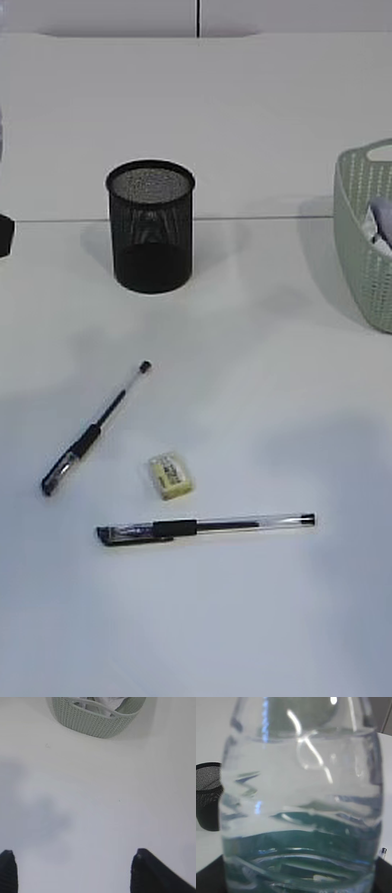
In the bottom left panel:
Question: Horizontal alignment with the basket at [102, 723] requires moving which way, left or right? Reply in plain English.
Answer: Relative to the gripper, the basket at [102, 723] is on the right.

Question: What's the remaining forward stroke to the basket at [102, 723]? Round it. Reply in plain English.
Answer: Along the gripper's pointing direction, the basket at [102, 723] lies ahead of the fingertips by 34 cm.

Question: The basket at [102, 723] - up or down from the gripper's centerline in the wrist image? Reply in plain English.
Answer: The gripper, to aim squarely at the basket at [102, 723], must move in the image up.

